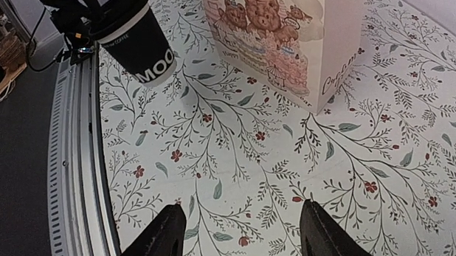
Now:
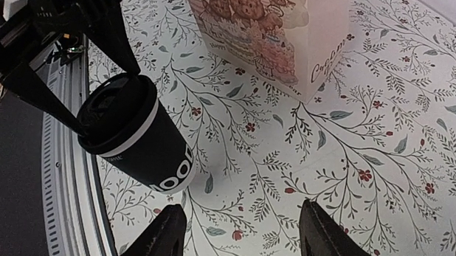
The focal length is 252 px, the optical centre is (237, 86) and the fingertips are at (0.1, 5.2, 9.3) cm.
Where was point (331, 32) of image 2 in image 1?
[344, 46]
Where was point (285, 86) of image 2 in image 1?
[296, 97]
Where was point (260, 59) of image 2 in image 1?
[272, 69]
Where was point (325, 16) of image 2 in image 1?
[339, 31]
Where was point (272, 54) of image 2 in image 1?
[285, 66]
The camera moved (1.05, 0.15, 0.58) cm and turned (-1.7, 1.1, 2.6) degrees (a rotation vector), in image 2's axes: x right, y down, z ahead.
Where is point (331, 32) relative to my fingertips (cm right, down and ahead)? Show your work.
Match in image 1: (344, 46)
Lens distortion: small
Without the rotation = (344, 46) rotated by (1.7, -1.1, -2.6) degrees = (337, 34)
Disparity in x = 337 − 331 = 6 px, too small to triangulate
Depth ≈ 28.2 cm
Right of the camera ≈ 11.3 cm
Down from the camera ≈ -6.5 cm
From the fingertips = (right, down, depth) − fingertips = (11.3, -6.5, 28.2) − (0.1, 5.2, 9.3) = (11.2, -11.7, 18.9) cm
Between the fingers? no
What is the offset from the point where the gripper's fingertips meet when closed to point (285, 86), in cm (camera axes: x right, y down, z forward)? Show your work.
Match in image 1: (296, 97)
Lens distortion: small
Without the rotation = (296, 97) rotated by (1.7, -1.1, -2.6) degrees = (291, 87)
Disparity in x = 291 − 285 = 6 px, too small to triangulate
Depth ≈ 34.2 cm
Right of the camera = (x − centre x) × depth / focal length = (285 − 237) × 34.2 / 252 = 6.5 cm
Down from the camera = (y − centre y) × depth / focal length = (86 − 86) × 34.2 / 252 = 0.0 cm
From the fingertips = (right, down, depth) − fingertips = (6.5, 0.0, 34.2) − (0.1, 5.2, 9.3) = (6.4, -5.2, 24.9) cm
Between the fingers? no
